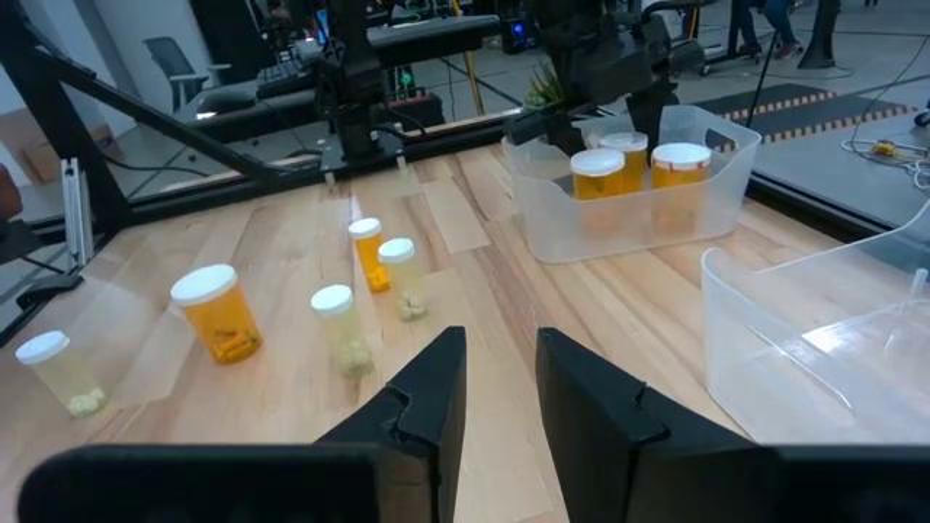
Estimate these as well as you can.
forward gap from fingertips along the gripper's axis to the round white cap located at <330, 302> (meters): 0.167
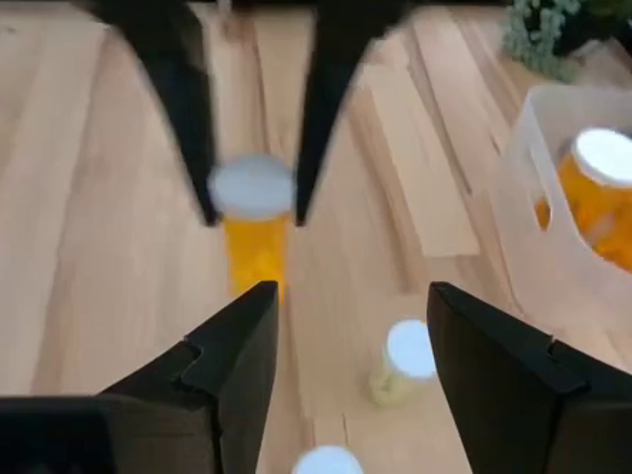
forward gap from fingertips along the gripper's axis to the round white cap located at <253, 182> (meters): 0.042
